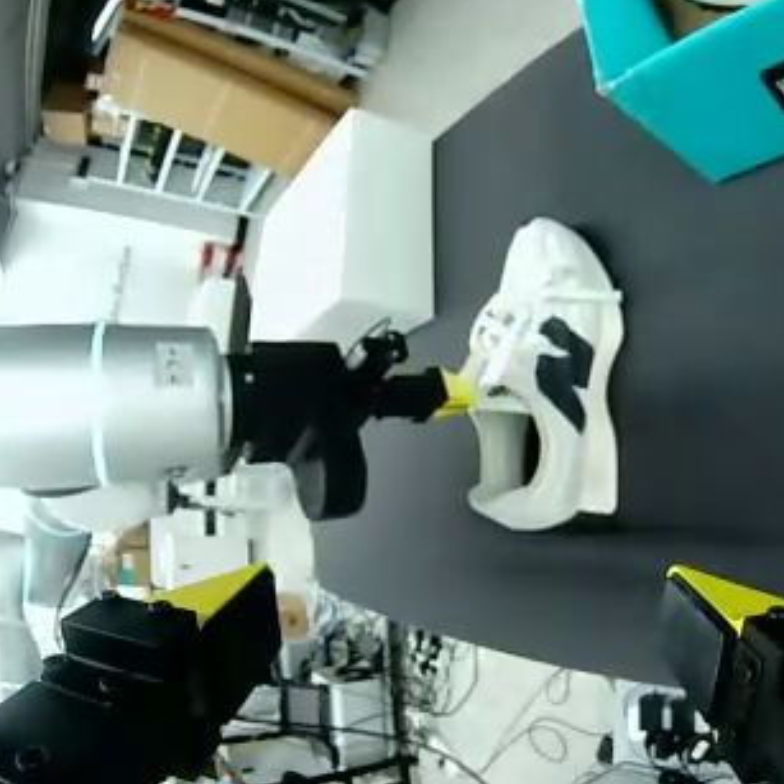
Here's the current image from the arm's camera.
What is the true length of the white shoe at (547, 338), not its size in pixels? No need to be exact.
11in.
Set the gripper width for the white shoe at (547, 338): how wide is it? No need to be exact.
5in.
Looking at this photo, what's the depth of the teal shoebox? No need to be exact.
11in.
